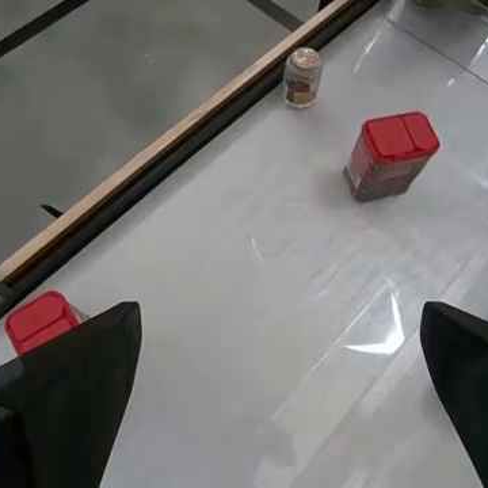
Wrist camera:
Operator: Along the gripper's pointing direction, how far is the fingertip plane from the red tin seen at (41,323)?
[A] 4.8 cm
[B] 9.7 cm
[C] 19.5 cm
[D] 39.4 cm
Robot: [C] 19.5 cm
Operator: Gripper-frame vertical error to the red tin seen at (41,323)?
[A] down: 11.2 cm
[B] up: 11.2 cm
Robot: [A] down: 11.2 cm
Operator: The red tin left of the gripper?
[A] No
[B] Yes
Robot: [B] Yes
